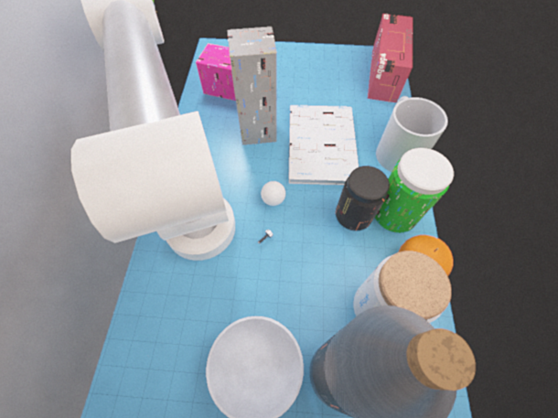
(1) Is the mug seen at [414, 121] nearer the camera than the bowl seen at [254, 370], or is it the reverse?
Solution: bowl
(2) Is the jar seen at [361, 198] nearer the camera than point [316, 108], or is it the reverse?
Solution: jar seen at [361, 198]
(3) Is point [227, 391] nearer the camera than point [26, 158], or is it the reverse?
Solution: point [227, 391]
(4) What is the distance between the camera and point [421, 271] in centimeters? Number only.
Solution: 37.1
(5) Range to point [13, 148] in centimeters? Number only.
Solution: 49.2
(6) So how far away from us is point [298, 282] in this picture in centimeters? Number only.
Solution: 50.5
